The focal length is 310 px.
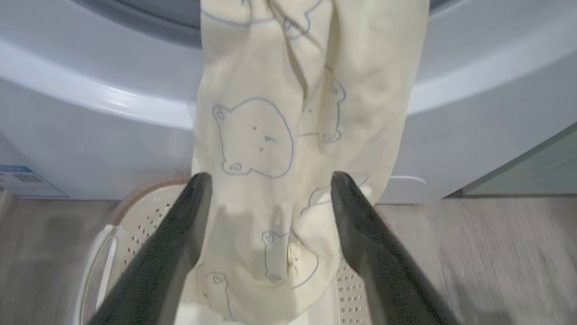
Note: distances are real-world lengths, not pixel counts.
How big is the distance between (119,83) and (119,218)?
0.514 ft

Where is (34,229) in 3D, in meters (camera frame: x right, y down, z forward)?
(-0.369, 0.098, 0.430)

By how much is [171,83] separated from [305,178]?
13.6 cm

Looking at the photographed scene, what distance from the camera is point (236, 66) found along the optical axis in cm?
19.2

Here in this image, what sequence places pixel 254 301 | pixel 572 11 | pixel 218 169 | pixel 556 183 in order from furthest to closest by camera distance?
1. pixel 556 183
2. pixel 254 301
3. pixel 218 169
4. pixel 572 11

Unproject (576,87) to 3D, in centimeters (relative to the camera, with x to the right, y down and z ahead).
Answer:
(21.0, -5.4, 22.2)

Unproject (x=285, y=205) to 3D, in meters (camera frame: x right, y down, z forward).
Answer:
(-0.003, 0.035, 0.260)

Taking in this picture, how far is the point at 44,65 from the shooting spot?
191 mm

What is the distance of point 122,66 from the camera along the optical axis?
206 mm

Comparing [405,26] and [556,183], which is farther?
[556,183]

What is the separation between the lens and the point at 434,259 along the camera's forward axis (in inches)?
19.02

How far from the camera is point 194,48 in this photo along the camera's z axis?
198 mm

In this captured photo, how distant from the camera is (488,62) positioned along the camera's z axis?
0.690 feet

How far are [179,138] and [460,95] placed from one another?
229 mm

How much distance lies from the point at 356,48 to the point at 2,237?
54.0 centimetres

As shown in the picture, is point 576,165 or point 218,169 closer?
point 218,169

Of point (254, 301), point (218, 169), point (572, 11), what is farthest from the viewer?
point (254, 301)

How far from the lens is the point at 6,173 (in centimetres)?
33.2

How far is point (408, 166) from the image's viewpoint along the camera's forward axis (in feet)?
1.121

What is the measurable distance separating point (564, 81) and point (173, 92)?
28.5 centimetres

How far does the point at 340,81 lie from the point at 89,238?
0.427 metres

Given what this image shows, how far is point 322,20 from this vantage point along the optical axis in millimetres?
170

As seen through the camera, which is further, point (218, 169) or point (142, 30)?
point (218, 169)
